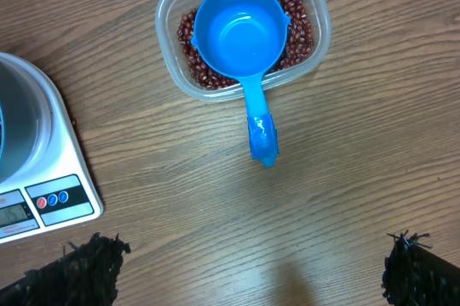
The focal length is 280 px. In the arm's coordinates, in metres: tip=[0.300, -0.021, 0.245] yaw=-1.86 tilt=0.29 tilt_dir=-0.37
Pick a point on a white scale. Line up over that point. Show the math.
White scale: at (47, 200)
Spot straight below the gripper: (253, 162)
Offset right in the image ≈ -0.253 m
Offset up in the image ≈ -0.061 m
Image right, in the arm's axes = (cos(yaw), sin(yaw)) = (cos(-1.86), sin(-1.86)) = (-0.285, -0.958)
Image up, in the arm's axes = (-sin(yaw), cos(yaw)) = (0.958, -0.285)
Move = offset right * image right + offset up * image up = -0.253 * (-0.285, -0.958) + (-0.061) * (0.958, -0.285) = (0.014, 0.260) m
Goal = tip + move = (0.300, -0.021) + (0.014, 0.260) = (0.314, 0.239) m
Distance to move = sqrt(0.014^2 + 0.260^2) = 0.260 m
Lined up before moving (within 0.02 m)? 0.260 >= 0.02, so no
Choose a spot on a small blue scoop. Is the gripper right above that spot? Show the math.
Small blue scoop: at (241, 25)
Spot straight below the gripper: (253, 162)
Offset right in the image ≈ -0.014 m
Offset up in the image ≈ 0.139 m
Image right, in the arm's axes = (cos(yaw), sin(yaw)) = (cos(-1.86), sin(-1.86)) = (-0.285, -0.958)
Image up, in the arm's axes = (-sin(yaw), cos(yaw)) = (0.958, -0.285)
Move = offset right * image right + offset up * image up = -0.014 * (-0.285, -0.958) + 0.139 * (0.958, -0.285) = (0.137, -0.026) m
Goal = tip + move = (0.300, -0.021) + (0.137, -0.026) = (0.437, -0.047) m
Distance to move = sqrt(0.137^2 + (-0.026)^2) = 0.139 m
Lined up (within 0.02 m)? 0.139 >= 0.02, so no
